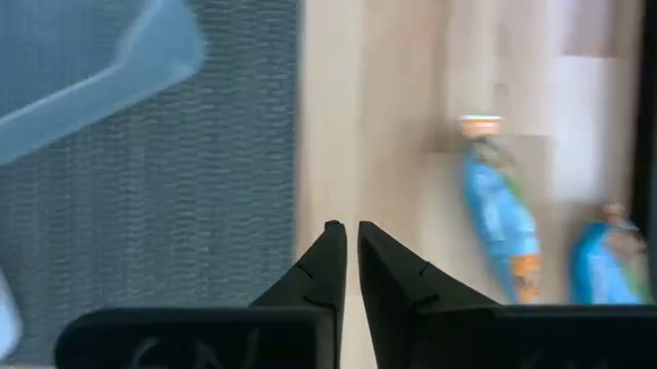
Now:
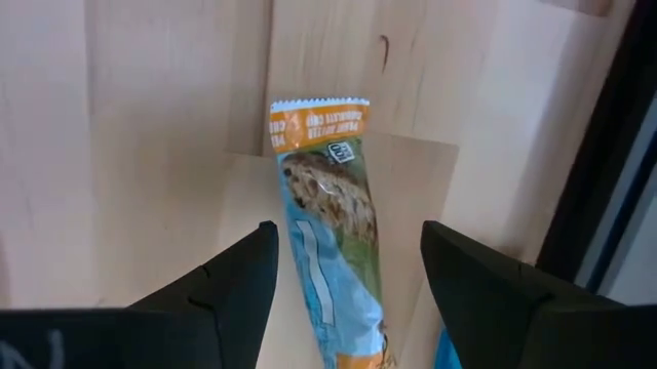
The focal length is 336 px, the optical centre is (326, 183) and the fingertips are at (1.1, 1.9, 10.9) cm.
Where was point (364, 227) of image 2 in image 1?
[515, 173]
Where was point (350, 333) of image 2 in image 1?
[516, 241]
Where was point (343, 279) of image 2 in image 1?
[507, 201]
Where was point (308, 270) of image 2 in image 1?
[484, 205]
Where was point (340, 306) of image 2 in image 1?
[507, 224]
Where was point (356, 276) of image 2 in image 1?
[515, 200]
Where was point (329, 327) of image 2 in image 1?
[500, 243]
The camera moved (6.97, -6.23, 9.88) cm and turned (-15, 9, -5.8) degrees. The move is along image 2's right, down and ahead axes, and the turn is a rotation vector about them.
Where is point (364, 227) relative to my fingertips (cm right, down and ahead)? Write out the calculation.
In image 1: (515, 173)
Lens distortion: small
With the camera's turn undone = (515, 173) rotated by (15, -9, 5.8) degrees = (460, 103)
Shift in y = 103 - 227 = -124 px
Pixels from centre = 103 - 183 = -80 px
Depth = (focal length × move down - pixels from centre × move ahead) / shift = (336 × (-6.23) - (-80) × 9.88) / (-124) = (-2093.28 - (-790.4)) / (-124) = -1302.88 / (-124) = 10.5 cm
Right of the camera = (x - centre x) × depth / focal length = (364 - 326) × 10.5 / 336 = 1.2 cm
Down from the camera = (y - centre y) × depth / focal length = (227 - 183) × 10.5 / 336 = 1.4 cm
From the fingertips = (right, down, depth) - fingertips = (1.2, 1.4, 10.5) - (1.1, 1.9, 10.9) = (0.1, -0.5, -0.4) cm
Would closing now pinch that exact spot? yes
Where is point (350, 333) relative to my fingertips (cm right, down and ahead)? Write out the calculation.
In image 1: (516, 241)
Lens distortion: small
With the camera's turn undone = (516, 241) rotated by (15, -9, 5.8) degrees = (447, 166)
Shift in y = 166 - 333 = -167 px
Pixels from centre = 166 - 183 = -17 px
Depth = (focal length × move down - pixels from centre × move ahead) / shift = (336 × (-6.23) - (-17) × 9.88) / (-167) = (-2093.28 - (-167.96)) / (-167) = -1925.32 / (-167) = 11.5 cm
Right of the camera = (x - centre x) × depth / focal length = (350 - 326) × 11.5 / 336 = 0.8 cm
Down from the camera = (y - centre y) × depth / focal length = (333 - 183) × 11.5 / 336 = 5.1 cm
From the fingertips = (right, down, depth) - fingertips = (0.8, 5.1, 11.5) - (1.1, 1.9, 10.9) = (-0.3, 3.2, 0.6) cm
Would closing now pinch that exact spot? no
